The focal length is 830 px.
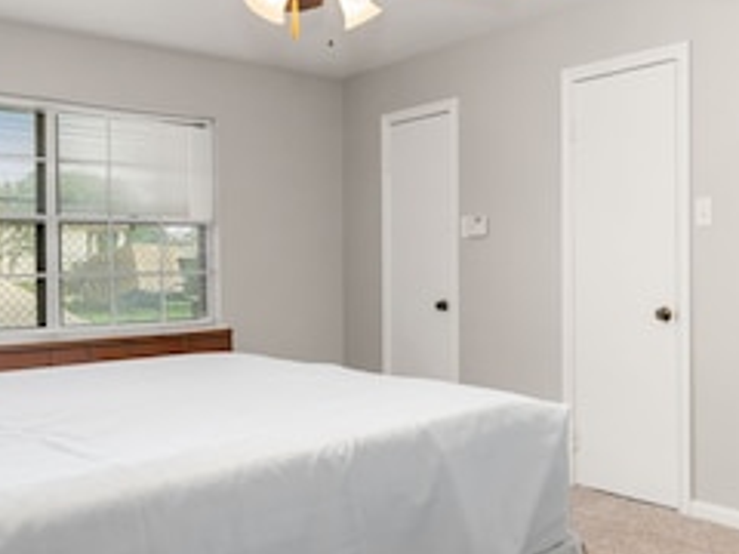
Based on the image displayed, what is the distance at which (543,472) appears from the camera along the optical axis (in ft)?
6.74

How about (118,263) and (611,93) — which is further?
(118,263)

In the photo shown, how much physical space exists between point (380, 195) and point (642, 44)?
82.3 inches

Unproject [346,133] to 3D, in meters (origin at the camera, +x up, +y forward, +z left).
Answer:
(0.95, 5.61, 0.10)

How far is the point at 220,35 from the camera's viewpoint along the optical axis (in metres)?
4.68

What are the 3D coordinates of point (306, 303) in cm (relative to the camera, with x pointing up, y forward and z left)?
(-17, 551, 35)

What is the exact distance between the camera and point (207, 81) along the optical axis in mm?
5121

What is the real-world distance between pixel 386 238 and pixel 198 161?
1.20 metres

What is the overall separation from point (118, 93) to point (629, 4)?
2811 millimetres

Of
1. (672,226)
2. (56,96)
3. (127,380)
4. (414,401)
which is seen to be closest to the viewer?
(414,401)

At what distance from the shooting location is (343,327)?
568 centimetres

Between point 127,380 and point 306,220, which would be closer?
point 127,380

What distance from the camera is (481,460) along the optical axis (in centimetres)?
194

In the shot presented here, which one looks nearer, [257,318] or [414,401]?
[414,401]

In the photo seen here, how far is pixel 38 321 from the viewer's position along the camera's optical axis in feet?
15.7

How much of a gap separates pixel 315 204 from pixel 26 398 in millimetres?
3143

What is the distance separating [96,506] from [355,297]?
13.5ft

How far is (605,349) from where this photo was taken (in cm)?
383

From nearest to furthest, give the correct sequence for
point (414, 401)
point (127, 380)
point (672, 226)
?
point (414, 401), point (127, 380), point (672, 226)

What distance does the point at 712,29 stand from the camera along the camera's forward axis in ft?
10.9

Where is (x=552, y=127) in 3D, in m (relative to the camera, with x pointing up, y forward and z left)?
(0.75, 4.06, -0.95)

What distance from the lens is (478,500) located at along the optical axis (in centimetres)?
192

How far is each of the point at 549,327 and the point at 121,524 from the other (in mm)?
2983
